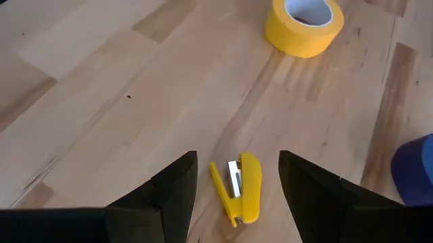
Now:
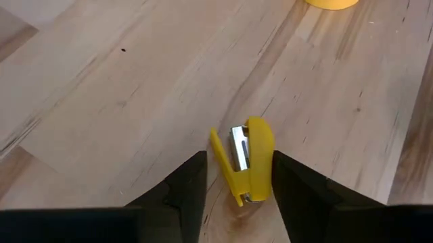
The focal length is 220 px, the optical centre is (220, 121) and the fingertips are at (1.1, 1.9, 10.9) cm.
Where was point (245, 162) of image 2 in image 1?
[238, 190]
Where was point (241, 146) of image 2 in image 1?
[235, 177]
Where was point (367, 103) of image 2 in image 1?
[332, 138]
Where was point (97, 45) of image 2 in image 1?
[106, 93]
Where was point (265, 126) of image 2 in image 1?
[254, 159]
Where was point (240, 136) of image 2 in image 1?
[234, 169]
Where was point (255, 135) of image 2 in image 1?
[246, 167]
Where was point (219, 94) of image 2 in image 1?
[209, 133]
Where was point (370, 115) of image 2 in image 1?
[335, 148]
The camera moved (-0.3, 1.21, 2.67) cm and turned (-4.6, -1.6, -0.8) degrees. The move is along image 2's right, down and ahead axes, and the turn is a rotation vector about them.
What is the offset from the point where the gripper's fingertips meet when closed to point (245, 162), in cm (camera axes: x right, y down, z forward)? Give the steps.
Match in image 1: (238, 190)
Lens distortion: small
Without the rotation = (238, 190) rotated by (4.6, 1.6, 0.8) degrees = (243, 171)
Parallax in y = 171 - 162 = 9 px, too small to triangulate
Estimated depth ≈ 10.7 cm
Right of the camera = (x - centre x) * depth / focal length = (245 - 220) * 10.7 / 220 = 1.2 cm
Down from the camera = (y - centre y) * depth / focal length = (162 - 121) * 10.7 / 220 = 2.0 cm
Offset = (right, down, depth) - fingertips = (1.2, 2.0, 10.7) - (1.1, 1.9, 10.9) = (0.1, 0.1, -0.2) cm
Between the fingers? yes
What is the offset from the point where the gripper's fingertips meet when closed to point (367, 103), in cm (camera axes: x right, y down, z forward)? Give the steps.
Match in image 1: (332, 138)
Lens distortion: small
Without the rotation = (332, 138) rotated by (4.6, 1.6, 0.8) degrees = (339, 122)
Parallax in x = 339 - 367 = -28 px
Pixels from centre = 339 - 220 = 119 px
Depth = (focal length * move right - pixels from centre * move ahead) / parallax = (220 * (-0.3) - 119 * 2.67) / (-28) = (-66 - 317.73) / (-28) = -383.73 / (-28) = 13.7 cm
Right of the camera = (x - centre x) * depth / focal length = (367 - 220) * 13.7 / 220 = 9.2 cm
Down from the camera = (y - centre y) * depth / focal length = (103 - 121) * 13.7 / 220 = -1.1 cm
Offset = (right, down, depth) - fingertips = (9.2, -1.1, 13.7) - (1.1, 1.9, 10.9) = (8.1, -3.0, 2.8) cm
Between the fingers? no
